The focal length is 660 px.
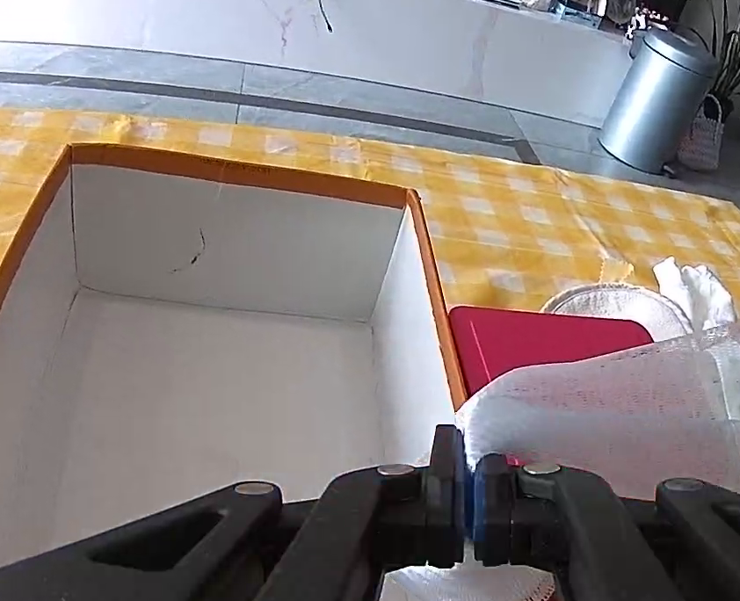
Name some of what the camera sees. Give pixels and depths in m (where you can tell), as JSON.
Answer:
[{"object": "cardboard box", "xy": [226, 348], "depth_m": 0.411}, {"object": "white mesh cloth", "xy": [630, 415]}]

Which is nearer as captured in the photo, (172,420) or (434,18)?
(172,420)

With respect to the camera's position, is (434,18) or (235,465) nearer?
(235,465)

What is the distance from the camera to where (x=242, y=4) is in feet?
5.233

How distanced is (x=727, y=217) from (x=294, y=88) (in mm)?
1201

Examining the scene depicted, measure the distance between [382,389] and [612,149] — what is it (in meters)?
1.685

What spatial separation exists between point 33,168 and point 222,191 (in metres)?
0.251

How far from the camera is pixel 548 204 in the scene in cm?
66.1

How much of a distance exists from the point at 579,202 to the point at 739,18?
5.813 feet

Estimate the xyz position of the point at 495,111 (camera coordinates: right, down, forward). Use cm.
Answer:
(35.8, -55.7, 185.5)

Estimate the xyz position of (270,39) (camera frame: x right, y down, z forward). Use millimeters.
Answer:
(-287, -696, 1673)

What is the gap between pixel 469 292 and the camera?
518 millimetres

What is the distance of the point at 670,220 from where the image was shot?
709 millimetres

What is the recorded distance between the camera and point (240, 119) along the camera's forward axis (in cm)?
148.1

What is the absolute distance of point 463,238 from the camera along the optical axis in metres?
0.573

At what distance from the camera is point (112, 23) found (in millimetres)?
1570

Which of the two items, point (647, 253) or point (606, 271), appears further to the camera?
point (647, 253)

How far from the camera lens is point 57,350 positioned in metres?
0.375
